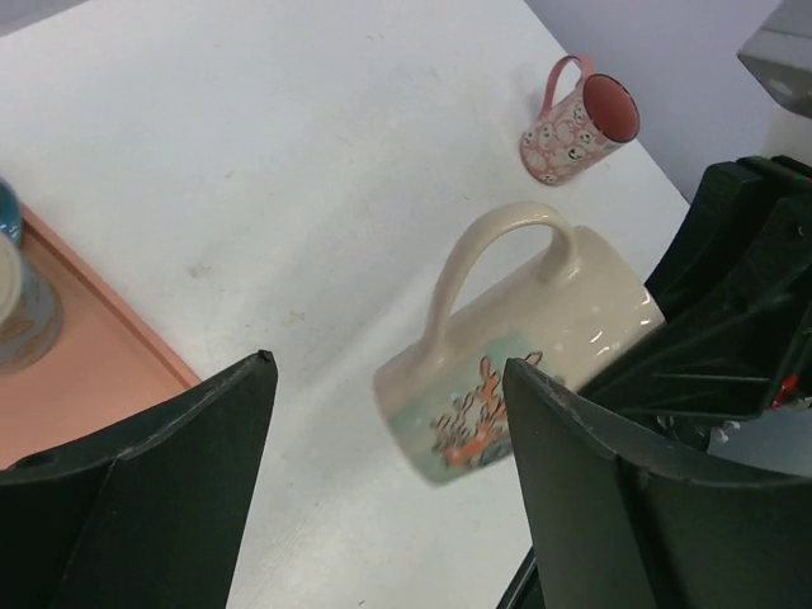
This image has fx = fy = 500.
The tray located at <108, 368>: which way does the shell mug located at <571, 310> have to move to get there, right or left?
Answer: left
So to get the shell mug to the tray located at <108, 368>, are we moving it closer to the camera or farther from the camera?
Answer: farther
